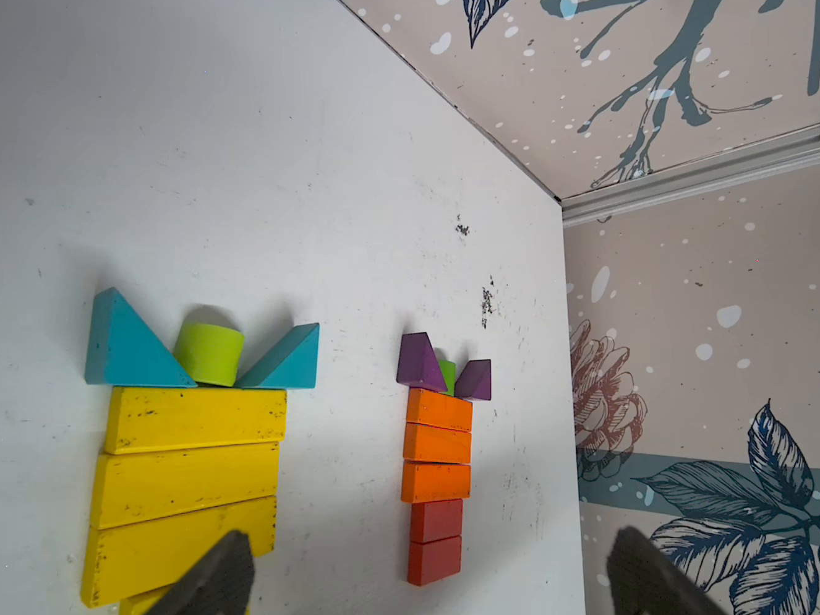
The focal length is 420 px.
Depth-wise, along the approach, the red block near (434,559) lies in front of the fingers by 17 centimeters.
